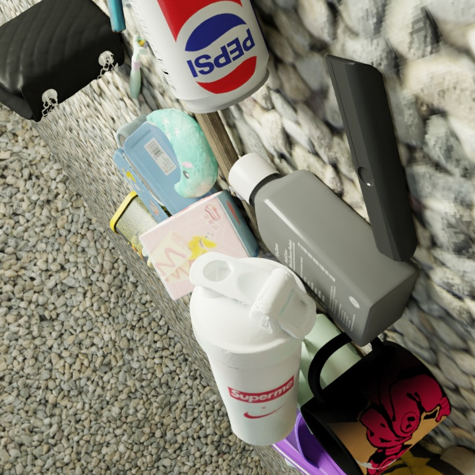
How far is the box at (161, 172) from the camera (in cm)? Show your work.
Edges: (121, 127), (257, 256)
Real size parallel to the image plane ≈ 22.6 cm
Size in the image = √((257 − 121)² + (256 − 127)²) = 187 px
Focal length ≈ 610 px
Depth = focal length × real size / size in the image = 610 × 22.6 / 187 = 73.7 cm
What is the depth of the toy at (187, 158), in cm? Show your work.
Edges: (167, 108), (203, 196)
Real size parallel to the image plane ≈ 10.1 cm
Size in the image = √((203 − 167)² + (196 − 108)²) = 95 px
Depth = focal length × real size / size in the image = 610 × 10.1 / 95 = 64.9 cm
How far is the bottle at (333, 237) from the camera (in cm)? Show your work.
Edges: (239, 158), (399, 318)
Real size parallel to the image plane ≈ 18.0 cm
Size in the image = √((399 − 239)² + (318 − 158)²) = 226 px
Depth = focal length × real size / size in the image = 610 × 18.0 / 226 = 48.6 cm
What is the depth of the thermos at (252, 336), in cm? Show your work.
Edges: (252, 257), (252, 445)
Real size parallel to the image plane ≈ 16.7 cm
Size in the image = 445 − 257 = 188 px
Depth = focal length × real size / size in the image = 610 × 16.7 / 188 = 54.2 cm
